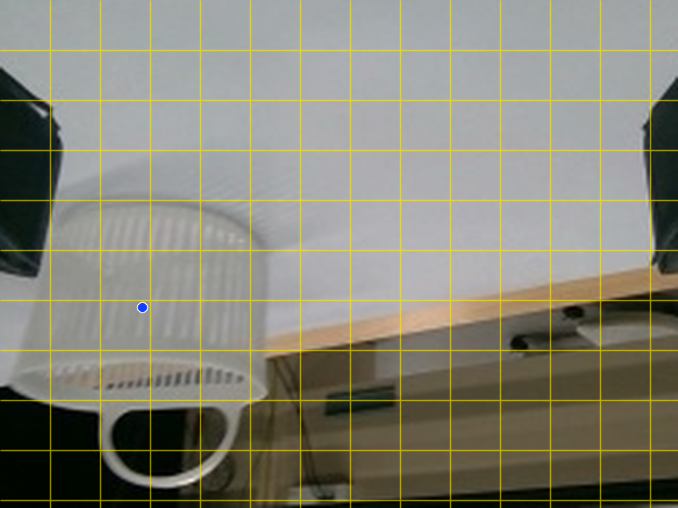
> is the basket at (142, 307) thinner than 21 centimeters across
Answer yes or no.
yes
